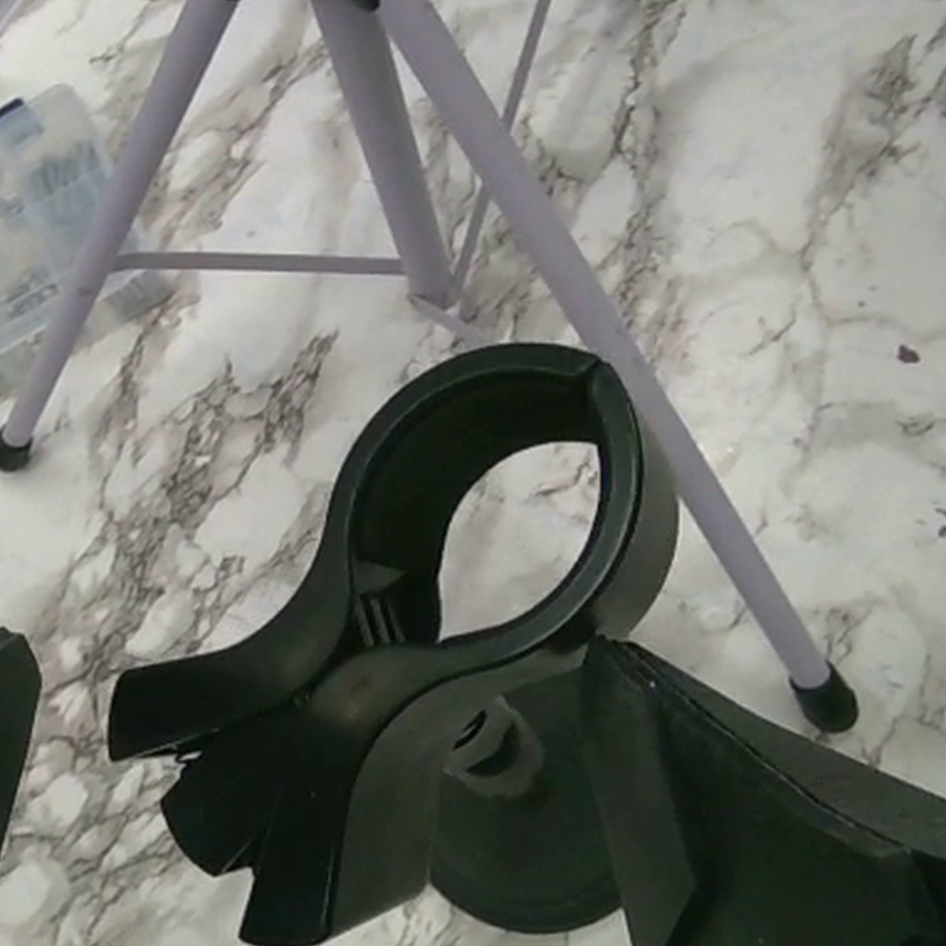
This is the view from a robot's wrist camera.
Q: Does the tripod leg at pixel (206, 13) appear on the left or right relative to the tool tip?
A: left
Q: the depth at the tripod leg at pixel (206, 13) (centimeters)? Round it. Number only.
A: 27
